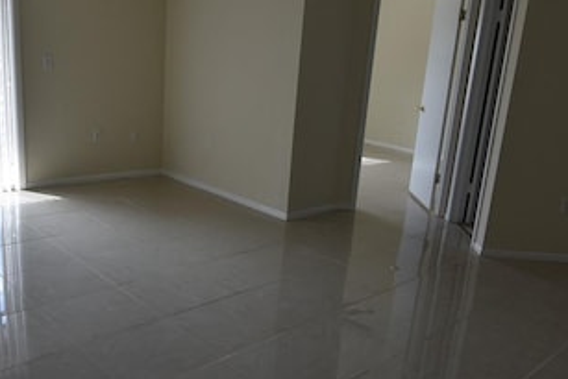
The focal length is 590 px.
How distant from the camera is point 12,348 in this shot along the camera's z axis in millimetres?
2684

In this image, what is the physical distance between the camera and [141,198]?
5.41 metres

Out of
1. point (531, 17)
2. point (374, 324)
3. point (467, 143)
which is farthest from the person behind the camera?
point (467, 143)

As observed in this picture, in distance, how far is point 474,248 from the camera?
4.68 meters

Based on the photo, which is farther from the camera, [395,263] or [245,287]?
[395,263]

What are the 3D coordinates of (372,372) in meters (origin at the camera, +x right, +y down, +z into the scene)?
(0.41, 0.86, 2.78)

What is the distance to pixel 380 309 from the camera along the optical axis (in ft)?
11.4

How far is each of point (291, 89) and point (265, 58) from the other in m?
0.42

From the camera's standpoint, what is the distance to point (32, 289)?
3319 mm

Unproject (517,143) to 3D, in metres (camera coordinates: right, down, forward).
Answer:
(1.69, -0.34, 4.43)

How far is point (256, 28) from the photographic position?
512 centimetres

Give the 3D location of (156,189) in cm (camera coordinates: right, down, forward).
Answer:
(-128, 0, 579)

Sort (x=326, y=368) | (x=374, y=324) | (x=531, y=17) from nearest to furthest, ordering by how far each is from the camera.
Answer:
(x=326, y=368) → (x=374, y=324) → (x=531, y=17)

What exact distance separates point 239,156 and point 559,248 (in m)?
2.75

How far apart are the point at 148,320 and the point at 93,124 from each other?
3.19 metres

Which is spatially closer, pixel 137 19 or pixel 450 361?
pixel 450 361

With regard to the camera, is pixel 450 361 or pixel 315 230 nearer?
pixel 450 361

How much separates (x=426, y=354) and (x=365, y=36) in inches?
122

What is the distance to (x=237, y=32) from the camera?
5296mm

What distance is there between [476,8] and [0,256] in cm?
424

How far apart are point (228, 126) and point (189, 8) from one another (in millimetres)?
1279

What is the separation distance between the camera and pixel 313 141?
16.8ft

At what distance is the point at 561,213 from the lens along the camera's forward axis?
14.9 ft
